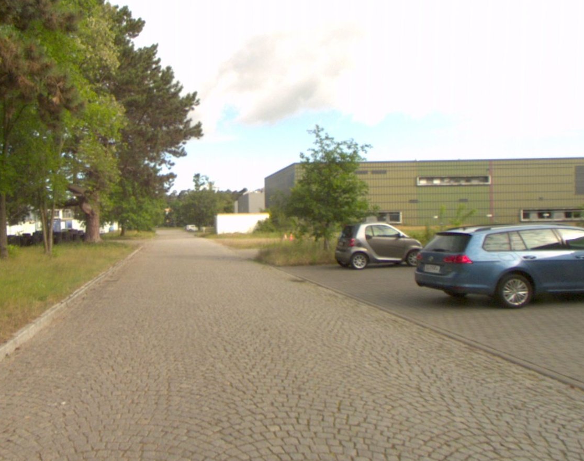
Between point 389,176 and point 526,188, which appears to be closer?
point 389,176

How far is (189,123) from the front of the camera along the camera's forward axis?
2689 cm

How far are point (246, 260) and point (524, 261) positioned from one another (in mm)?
14171

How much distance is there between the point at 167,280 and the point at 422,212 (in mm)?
67744

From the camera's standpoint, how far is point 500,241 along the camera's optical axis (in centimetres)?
984

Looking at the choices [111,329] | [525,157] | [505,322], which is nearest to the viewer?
[111,329]

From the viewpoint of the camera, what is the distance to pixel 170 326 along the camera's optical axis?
772 centimetres

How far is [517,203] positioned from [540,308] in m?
76.1

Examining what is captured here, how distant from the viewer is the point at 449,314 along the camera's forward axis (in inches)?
393

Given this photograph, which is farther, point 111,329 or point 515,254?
point 515,254

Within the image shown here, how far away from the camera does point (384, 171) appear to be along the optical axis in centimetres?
7682

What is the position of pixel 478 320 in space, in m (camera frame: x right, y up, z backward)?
(3.00, -1.55, -9.43)

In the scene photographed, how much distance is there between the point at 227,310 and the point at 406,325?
10.2ft

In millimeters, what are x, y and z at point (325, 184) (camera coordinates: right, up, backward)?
(1034, 1875, -20306)

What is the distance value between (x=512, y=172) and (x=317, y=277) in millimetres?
72662

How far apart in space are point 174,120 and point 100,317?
1756 centimetres

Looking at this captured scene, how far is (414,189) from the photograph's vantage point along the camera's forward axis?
255 ft

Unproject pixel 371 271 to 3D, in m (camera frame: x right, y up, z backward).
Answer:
(2.36, -1.38, -17.35)

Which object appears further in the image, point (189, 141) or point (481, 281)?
point (189, 141)

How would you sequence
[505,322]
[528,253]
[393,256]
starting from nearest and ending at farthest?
1. [505,322]
2. [528,253]
3. [393,256]

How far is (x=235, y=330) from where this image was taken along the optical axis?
24.9 feet

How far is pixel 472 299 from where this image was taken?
9.51m

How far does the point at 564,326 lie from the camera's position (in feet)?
29.2
